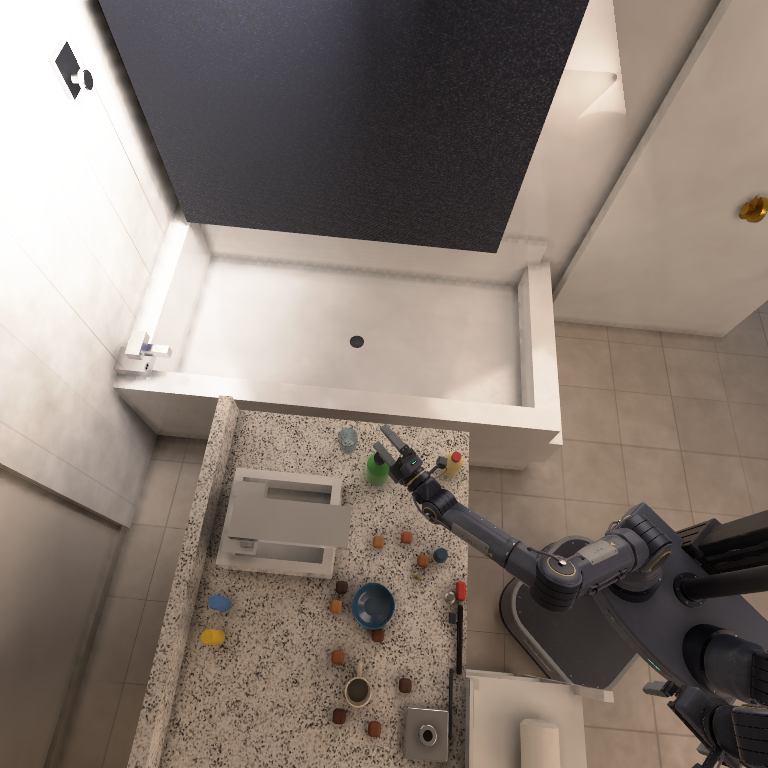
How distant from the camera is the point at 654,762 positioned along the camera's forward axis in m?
2.02

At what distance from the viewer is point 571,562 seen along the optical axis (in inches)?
43.71

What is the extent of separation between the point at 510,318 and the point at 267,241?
1.27 metres

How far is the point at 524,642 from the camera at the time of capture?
204.8 cm

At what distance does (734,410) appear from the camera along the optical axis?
106.85 inches

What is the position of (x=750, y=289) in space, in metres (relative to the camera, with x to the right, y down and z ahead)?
(1.772, -0.457, 2.533)

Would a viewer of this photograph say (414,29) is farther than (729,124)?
No

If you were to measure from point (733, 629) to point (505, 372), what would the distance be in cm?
137.6

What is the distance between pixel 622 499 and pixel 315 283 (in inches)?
72.09

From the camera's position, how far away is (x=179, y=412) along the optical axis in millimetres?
2210

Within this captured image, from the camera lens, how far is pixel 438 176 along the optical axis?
79.65 inches

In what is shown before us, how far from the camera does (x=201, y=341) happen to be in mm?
2503

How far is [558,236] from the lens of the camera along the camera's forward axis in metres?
2.44

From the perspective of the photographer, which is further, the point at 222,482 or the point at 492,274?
the point at 492,274

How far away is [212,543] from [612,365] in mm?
2219

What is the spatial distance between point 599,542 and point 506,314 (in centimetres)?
163.4

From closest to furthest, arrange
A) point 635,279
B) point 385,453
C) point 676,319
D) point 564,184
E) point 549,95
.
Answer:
point 385,453 → point 549,95 → point 564,184 → point 635,279 → point 676,319

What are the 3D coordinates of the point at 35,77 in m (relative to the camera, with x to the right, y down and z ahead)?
(-0.962, -0.846, 1.446)

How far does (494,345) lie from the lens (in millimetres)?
2578

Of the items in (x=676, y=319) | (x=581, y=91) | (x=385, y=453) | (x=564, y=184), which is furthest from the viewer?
(x=676, y=319)

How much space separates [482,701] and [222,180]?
2.07m

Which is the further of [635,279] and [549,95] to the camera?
[635,279]

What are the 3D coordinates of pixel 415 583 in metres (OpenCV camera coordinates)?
(0.088, 0.560, 1.470)
